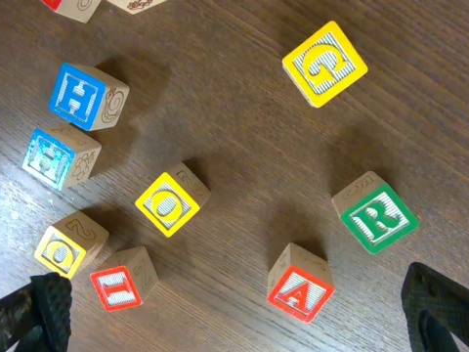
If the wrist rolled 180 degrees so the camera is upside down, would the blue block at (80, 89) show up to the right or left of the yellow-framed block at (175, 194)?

Right.

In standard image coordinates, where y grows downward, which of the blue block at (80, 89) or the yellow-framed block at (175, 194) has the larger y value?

The yellow-framed block.

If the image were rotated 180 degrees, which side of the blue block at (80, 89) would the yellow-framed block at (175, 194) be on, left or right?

Left.

